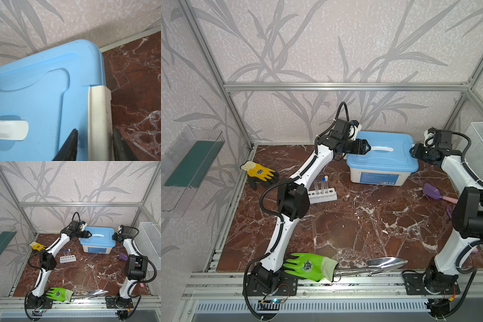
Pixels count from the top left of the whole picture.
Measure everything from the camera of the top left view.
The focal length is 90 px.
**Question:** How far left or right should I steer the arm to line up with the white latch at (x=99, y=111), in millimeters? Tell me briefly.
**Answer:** 7 mm to the right, more or less.

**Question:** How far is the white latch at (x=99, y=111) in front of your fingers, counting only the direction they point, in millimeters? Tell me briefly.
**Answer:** Approx. 10 mm.

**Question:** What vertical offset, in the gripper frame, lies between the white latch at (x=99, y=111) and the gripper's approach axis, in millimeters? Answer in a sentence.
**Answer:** I'd say 18 mm up.

